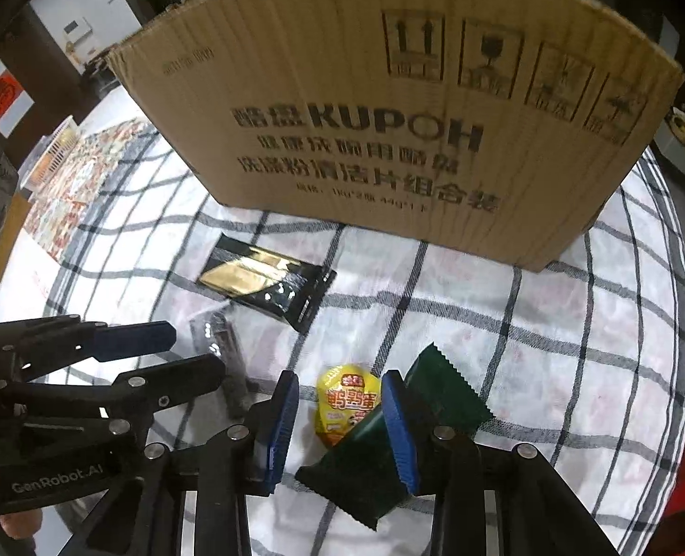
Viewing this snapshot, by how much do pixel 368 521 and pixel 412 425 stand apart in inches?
3.10

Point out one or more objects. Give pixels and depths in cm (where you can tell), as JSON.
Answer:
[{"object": "small yellow pouch", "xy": [341, 402], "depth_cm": 12.5}, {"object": "dark green zigzag-edged wrapper", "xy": [432, 399]}, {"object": "open brown cardboard box", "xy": [381, 119], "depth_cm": 9.3}]

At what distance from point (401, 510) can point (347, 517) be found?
1.15 inches

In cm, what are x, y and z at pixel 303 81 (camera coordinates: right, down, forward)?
(-1.3, -7.1, 8.5)

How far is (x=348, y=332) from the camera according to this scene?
0.512 ft

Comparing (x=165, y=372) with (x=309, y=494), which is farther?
(x=309, y=494)

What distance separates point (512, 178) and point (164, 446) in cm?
15.1

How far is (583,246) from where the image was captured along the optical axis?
0.150 m

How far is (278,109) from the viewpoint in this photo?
3.98 inches

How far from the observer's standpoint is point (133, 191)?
0.258 metres

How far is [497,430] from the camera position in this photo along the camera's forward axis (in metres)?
0.121

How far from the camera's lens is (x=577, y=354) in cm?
12.6

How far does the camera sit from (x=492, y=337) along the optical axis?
5.57 inches

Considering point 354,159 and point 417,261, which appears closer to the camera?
point 354,159

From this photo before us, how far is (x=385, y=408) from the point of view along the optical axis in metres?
0.103

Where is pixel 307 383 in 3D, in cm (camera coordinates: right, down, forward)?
(-1.9, 5.7, 14.8)

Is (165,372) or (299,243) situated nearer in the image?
(165,372)

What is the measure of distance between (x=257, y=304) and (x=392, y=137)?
118 millimetres
